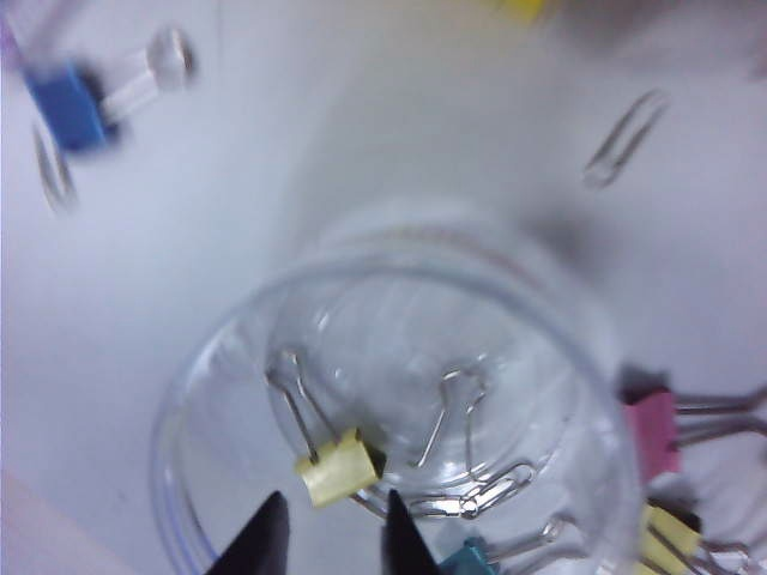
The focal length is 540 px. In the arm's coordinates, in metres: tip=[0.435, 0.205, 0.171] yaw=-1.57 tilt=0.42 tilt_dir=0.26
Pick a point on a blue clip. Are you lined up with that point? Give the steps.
Blue clip: pixel (62, 92)
Going straight down, the gripper lands at: (394, 368)
Error right in the image ≈ -0.101 m
Error up in the image ≈ 0.082 m
Image right, in the arm's axes = (cos(yaw), sin(yaw)) = (cos(-1.57), sin(-1.57)) = (0.001, -1.000)
Image up, in the arm's axes = (-sin(yaw), cos(yaw)) = (1.000, 0.001)
Move = error right × image right + error up × image up = -0.101 × (0.001, -1.000) + 0.082 × (1.000, 0.001) = (0.082, 0.101) m
Target = tip + move = (0.435, 0.205) + (0.082, 0.101) = (0.517, 0.306) m
Distance to move = √(0.082² + 0.101²) = 0.130 m
Lined up (within 0.02 m)? 0.130 ≥ 0.02, so no
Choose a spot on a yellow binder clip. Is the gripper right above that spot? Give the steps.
Yellow binder clip: pixel (344, 466)
Going straight down, the gripper lands at: (394, 368)
Error right in the image ≈ -0.013 m
Error up in the image ≈ -0.028 m
Image right, in the arm's axes = (cos(yaw), sin(yaw)) = (cos(-1.57), sin(-1.57)) = (0.001, -1.000)
Image up, in the arm's axes = (-sin(yaw), cos(yaw)) = (1.000, 0.001)
Move = error right × image right + error up × image up = -0.013 × (0.001, -1.000) + (-0.028) × (1.000, 0.001) = (-0.028, 0.013) m
Target = tip + move = (0.435, 0.205) + (-0.028, 0.013) = (0.407, 0.218) m
Distance to move = √((-0.028)² + 0.013²) = 0.031 m
Lined up (within 0.02 m)? 0.031 ≥ 0.02, so no
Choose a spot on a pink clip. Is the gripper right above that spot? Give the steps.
Pink clip: pixel (651, 416)
Going straight down, the gripper lands at: (394, 368)
Error right in the image ≈ 0.076 m
Error up in the image ≈ -0.008 m
Image right, in the arm's axes = (cos(yaw), sin(yaw)) = (cos(-1.57), sin(-1.57)) = (0.001, -1.000)
Image up, in the arm's axes = (-sin(yaw), cos(yaw)) = (1.000, 0.001)
Move = error right × image right + error up × image up = 0.076 × (0.001, -1.000) + (-0.008) × (1.000, 0.001) = (-0.008, -0.076) m
Target = tip + move = (0.435, 0.205) + (-0.008, -0.076) = (0.427, 0.129) m
Distance to move = √((-0.008)² + (-0.076)²) = 0.076 m
Lined up (within 0.02 m)? 0.076 ≥ 0.02, so no
